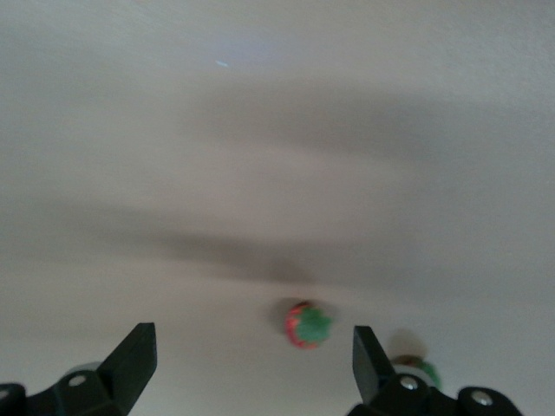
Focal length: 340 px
Using depth, how far is the spot at (486, 371) from the spot at (471, 367)?
Answer: around 16 millimetres
Distance of the spot at (460, 264) relative to the strawberry at pixel (309, 326)?
Answer: around 120 millimetres
Which is closer to the camera if you compare the spot at (486, 371) and the strawberry at pixel (309, 326)?
Answer: the strawberry at pixel (309, 326)
Find the depth of the spot at (471, 367).
Answer: around 291 millimetres
Would you say the spot at (486, 291) lies more than 510 millimetres from where the camera is? (yes/no)
Answer: no
From where this photo was taken, how far away is the spot at (347, 230)?
Answer: around 229 millimetres
Tell me the distance from the camera to the spot at (460, 264).
Answer: around 245 millimetres
Between the spot at (347, 230) and the spot at (88, 33), how far is it?
Answer: around 189 millimetres
